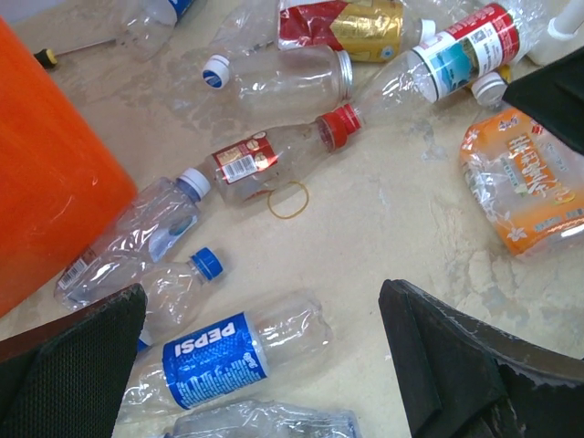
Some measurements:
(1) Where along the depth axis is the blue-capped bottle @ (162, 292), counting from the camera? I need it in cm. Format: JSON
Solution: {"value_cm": 36.7}
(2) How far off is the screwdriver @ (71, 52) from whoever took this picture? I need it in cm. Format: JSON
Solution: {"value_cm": 50.5}
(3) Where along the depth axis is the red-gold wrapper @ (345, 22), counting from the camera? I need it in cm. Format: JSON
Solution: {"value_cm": 43.1}
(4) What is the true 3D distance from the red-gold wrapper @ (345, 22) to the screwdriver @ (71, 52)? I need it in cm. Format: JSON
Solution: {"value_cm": 35.2}
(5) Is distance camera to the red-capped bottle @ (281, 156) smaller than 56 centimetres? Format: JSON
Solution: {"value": true}
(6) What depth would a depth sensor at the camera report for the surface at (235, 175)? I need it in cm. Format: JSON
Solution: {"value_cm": 38.5}
